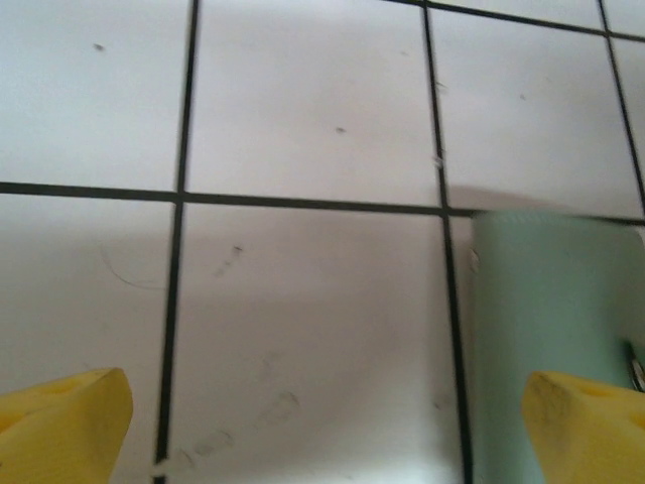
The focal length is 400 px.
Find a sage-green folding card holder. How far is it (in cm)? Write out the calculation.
Pixel: (558, 281)
Opposite edges: (474, 347), (625, 351)
Apparent span = √((625 − 474)² + (351 − 347)²) = 151 px
Real span ≈ 4.7 cm
Distance = focal length × real span / apparent span = 400 × 4.7 / 151 = 12.5 cm
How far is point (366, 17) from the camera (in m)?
0.172
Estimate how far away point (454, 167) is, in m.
0.163
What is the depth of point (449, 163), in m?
0.162
